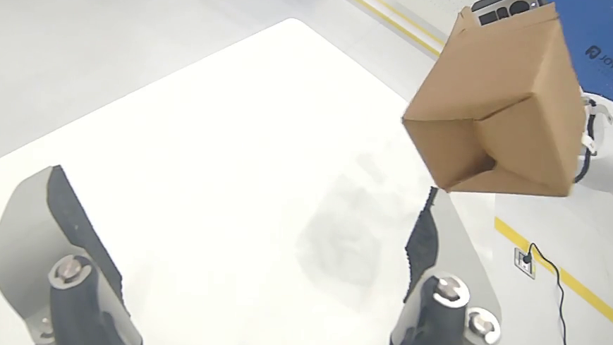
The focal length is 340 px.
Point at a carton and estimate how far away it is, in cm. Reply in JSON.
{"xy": [499, 116], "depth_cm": 19.3}
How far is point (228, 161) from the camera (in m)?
0.459
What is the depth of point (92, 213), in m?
0.345
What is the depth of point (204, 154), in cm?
44.8
